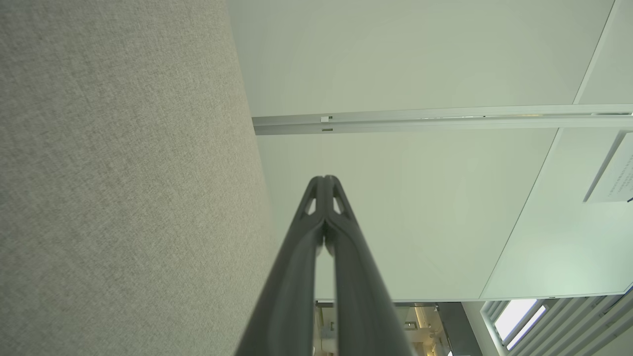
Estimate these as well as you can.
Operator: Which object has the greater depth, the spot at pixel (501,130) or the spot at pixel (510,31)?
Robot: the spot at pixel (501,130)
Operator: Please tell me the depth of the spot at pixel (577,29) as seen from the camera.
Robot: 606mm
Operator: From the camera, how far is the spot at pixel (423,143)?
Robot: 801mm
Operator: How far does the camera sit from the spot at pixel (466,138)?
Robot: 782mm
Operator: How far does the spot at pixel (514,200) lie from the point of view of this shot?
Robot: 897mm
